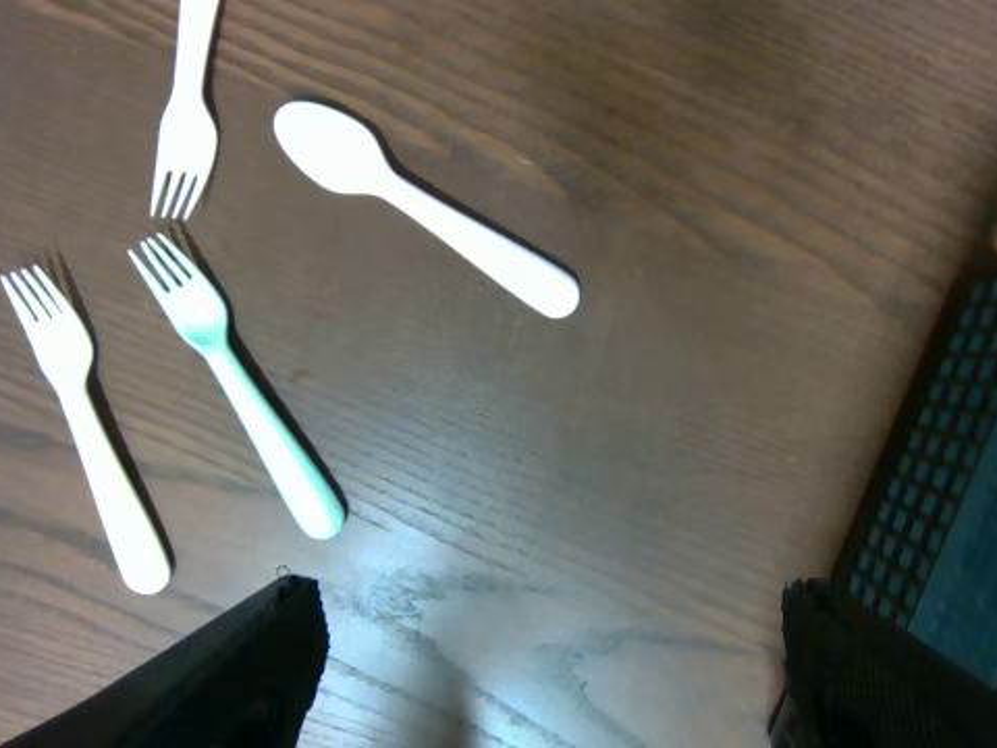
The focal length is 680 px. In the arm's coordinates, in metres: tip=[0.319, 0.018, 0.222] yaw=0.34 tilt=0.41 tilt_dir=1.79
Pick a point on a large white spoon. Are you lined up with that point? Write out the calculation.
Large white spoon: pixel (327, 142)
Spot straight below the gripper: (518, 420)
Offset right in the image ≈ -0.090 m
Offset up in the image ≈ 0.129 m
Image right, in the arm's axes = (cos(yaw), sin(yaw)) = (cos(0.34), sin(0.34)) = (0.943, 0.333)
Image up, in the arm's axes = (-sin(yaw), cos(yaw)) = (-0.333, 0.943)
Move = offset right × image right + offset up × image up = -0.090 × (0.943, 0.333) + 0.129 × (-0.333, 0.943) = (-0.128, 0.092) m
Target = tip + move = (0.319, 0.018) + (-0.128, 0.092) = (0.191, 0.110) m
Length of the move = √((-0.128)² + 0.092²) = 0.158 m
Lined up (within 0.02 m)? 0.158 ≥ 0.02, so no
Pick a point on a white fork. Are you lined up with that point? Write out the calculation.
White fork: pixel (55, 329)
Spot straight below the gripper: (518, 420)
Offset right in the image ≈ -0.220 m
Offset up in the image ≈ 0.042 m
Image right, in the arm's axes = (cos(yaw), sin(yaw)) = (cos(0.34), sin(0.34)) = (0.943, 0.333)
Image up, in the arm's axes = (-sin(yaw), cos(yaw)) = (-0.333, 0.943)
Move = offset right × image right + offset up × image up = -0.220 × (0.943, 0.333) + 0.042 × (-0.333, 0.943) = (-0.221, -0.034) m
Target = tip + move = (0.319, 0.018) + (-0.221, -0.034) = (0.098, -0.016) m
Length of the move = √((-0.221)² + (-0.034)²) = 0.224 m
Lined up (within 0.02 m)? 0.224 ≥ 0.02, so no
